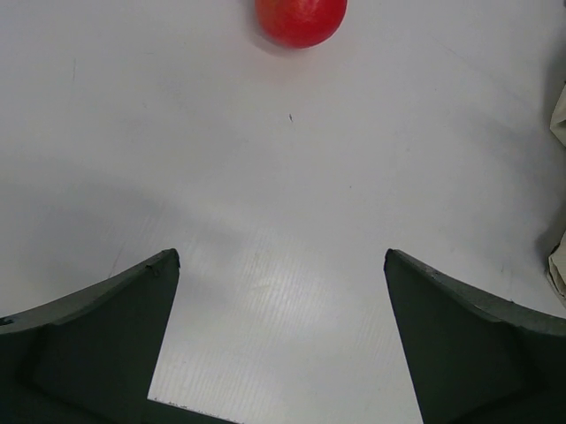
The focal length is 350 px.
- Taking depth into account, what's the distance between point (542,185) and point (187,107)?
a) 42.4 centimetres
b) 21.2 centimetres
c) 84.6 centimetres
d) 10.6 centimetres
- a
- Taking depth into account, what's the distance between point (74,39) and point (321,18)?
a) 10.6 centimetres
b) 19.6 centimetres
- b
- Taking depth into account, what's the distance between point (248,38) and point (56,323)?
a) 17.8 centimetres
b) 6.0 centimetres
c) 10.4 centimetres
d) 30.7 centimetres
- d
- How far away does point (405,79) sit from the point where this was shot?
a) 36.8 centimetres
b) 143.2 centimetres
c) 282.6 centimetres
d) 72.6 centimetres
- a
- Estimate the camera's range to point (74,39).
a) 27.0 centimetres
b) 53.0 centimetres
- a
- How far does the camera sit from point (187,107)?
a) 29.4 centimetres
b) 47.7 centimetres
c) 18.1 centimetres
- a
